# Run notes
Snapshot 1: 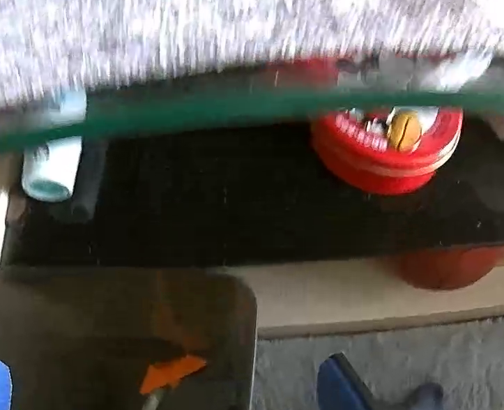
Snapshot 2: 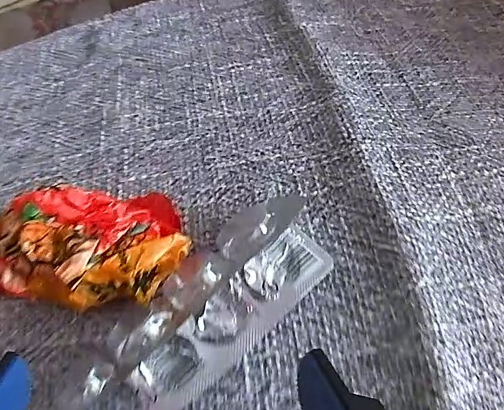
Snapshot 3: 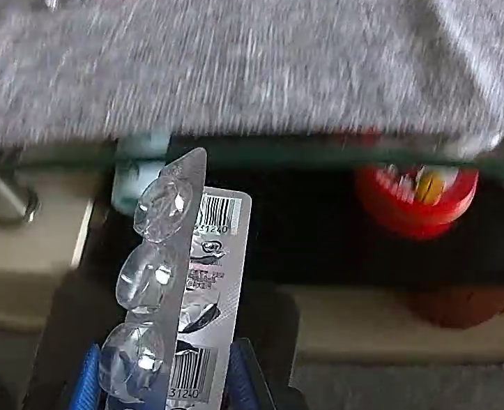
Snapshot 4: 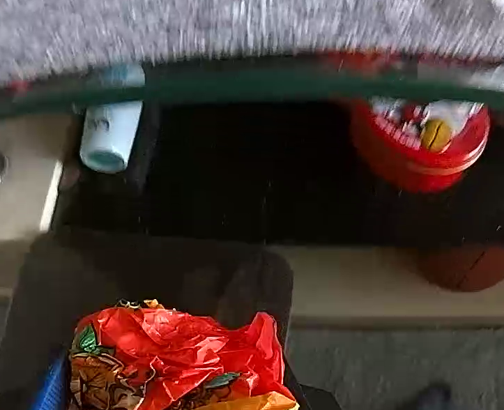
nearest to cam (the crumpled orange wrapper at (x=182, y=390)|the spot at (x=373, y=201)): The crumpled orange wrapper at (x=182, y=390).
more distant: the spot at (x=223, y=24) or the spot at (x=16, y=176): The spot at (x=16, y=176).
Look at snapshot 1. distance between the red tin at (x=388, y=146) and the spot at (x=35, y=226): 9.8 inches.
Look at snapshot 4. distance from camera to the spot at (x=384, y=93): 5.4 inches.
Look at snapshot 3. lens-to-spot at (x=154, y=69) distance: 8.3 inches.
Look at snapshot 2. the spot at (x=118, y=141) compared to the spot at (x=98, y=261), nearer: The spot at (x=98, y=261).
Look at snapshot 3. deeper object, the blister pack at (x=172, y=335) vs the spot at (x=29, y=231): The spot at (x=29, y=231).
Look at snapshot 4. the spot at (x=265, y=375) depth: 3.5 inches.
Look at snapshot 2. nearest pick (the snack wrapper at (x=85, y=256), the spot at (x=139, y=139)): The snack wrapper at (x=85, y=256).
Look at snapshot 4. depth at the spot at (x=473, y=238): 11.4 inches.
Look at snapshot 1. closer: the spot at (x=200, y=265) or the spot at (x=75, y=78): The spot at (x=75, y=78).
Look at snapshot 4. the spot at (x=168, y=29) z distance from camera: 5.7 inches.
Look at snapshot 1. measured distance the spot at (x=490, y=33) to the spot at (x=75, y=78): 4.9 inches.
